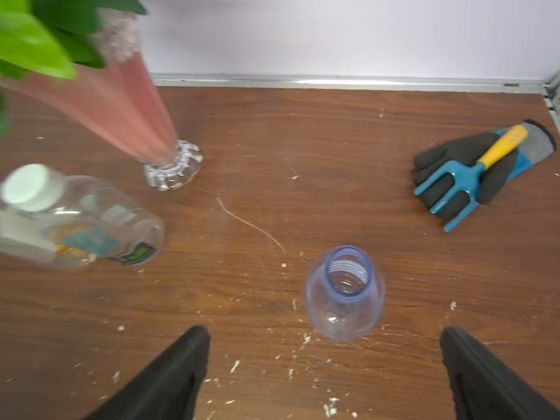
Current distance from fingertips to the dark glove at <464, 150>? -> 42.2 cm
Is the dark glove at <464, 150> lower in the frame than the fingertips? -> no
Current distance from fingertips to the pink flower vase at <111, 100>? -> 31.4 cm
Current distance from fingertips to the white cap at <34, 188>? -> 30.2 cm
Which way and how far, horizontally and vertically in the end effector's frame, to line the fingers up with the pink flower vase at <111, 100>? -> 21.9 cm to the left, 5.3 cm up
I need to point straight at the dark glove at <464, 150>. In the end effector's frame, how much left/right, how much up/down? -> 24.2 cm to the right, 3.6 cm down
